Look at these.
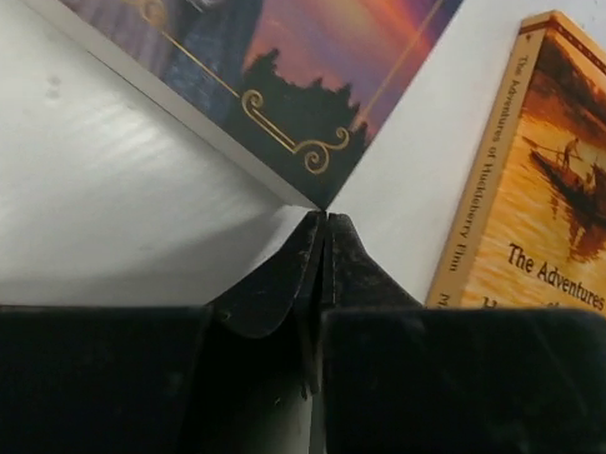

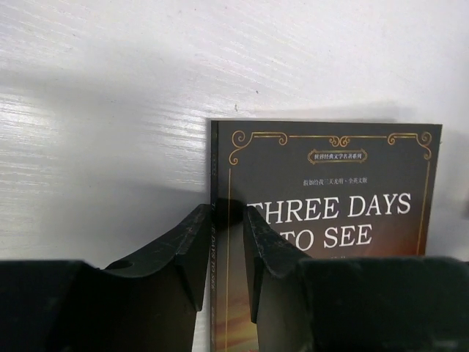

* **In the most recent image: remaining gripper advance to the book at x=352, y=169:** 2.7 centimeters.
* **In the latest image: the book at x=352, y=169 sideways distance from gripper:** 7.2 centimeters right.
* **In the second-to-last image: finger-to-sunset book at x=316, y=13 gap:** 6.1 centimeters.
